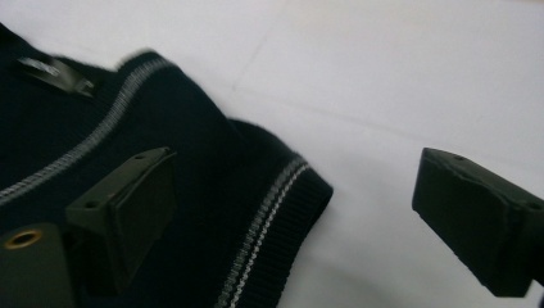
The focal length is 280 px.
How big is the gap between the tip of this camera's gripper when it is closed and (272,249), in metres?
0.037

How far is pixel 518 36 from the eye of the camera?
0.623ft

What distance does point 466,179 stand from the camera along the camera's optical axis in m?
0.074

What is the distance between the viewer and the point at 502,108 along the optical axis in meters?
0.161

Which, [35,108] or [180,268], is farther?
[35,108]

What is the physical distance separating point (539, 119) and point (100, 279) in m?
0.215

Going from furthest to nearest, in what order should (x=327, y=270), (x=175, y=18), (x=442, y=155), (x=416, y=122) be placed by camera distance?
(x=175, y=18) → (x=416, y=122) → (x=327, y=270) → (x=442, y=155)

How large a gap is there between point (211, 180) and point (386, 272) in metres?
0.090

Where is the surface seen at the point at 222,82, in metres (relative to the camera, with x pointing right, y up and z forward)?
(-0.032, 0.046, 0.182)

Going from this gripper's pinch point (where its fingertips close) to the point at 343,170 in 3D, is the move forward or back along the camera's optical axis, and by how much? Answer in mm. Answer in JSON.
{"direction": "forward", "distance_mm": 34}

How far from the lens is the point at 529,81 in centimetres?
17.0

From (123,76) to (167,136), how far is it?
0.058 metres

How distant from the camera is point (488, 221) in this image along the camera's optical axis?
0.222ft

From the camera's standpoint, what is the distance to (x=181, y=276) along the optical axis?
103 millimetres

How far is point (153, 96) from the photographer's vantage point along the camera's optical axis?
6.45 inches

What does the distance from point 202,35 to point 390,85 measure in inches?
5.48

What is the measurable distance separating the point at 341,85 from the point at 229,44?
8.7 centimetres

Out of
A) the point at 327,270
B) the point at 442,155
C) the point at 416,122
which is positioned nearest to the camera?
the point at 442,155

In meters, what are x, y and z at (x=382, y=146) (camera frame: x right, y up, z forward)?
(0.061, 0.004, 0.152)

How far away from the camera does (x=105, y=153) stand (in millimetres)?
150

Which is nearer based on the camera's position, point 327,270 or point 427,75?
point 327,270

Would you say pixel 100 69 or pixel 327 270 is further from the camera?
pixel 100 69

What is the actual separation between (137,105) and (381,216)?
0.146 m

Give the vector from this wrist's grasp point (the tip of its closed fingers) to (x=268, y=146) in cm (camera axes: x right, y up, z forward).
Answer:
(-1.0, 1.0, 3.3)

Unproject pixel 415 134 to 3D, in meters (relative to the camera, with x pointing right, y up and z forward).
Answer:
(0.080, 0.011, 0.155)

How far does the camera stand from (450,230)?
0.080 metres

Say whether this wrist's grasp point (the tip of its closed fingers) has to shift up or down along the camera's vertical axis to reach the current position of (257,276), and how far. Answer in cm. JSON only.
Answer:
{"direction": "down", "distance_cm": 4.5}
